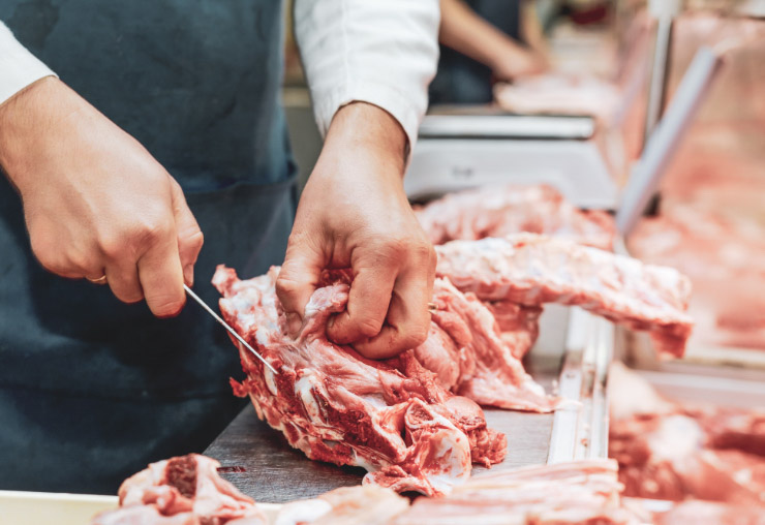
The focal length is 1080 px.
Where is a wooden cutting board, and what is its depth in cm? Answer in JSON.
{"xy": [313, 477], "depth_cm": 78.5}
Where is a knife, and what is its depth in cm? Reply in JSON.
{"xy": [227, 327], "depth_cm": 81.0}
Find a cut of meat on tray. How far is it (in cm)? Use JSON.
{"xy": [359, 394], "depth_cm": 78.9}
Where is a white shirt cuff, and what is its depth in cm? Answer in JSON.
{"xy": [370, 97], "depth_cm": 87.4}
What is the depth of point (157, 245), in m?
0.732
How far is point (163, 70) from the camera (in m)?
0.915
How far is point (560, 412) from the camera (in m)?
0.859
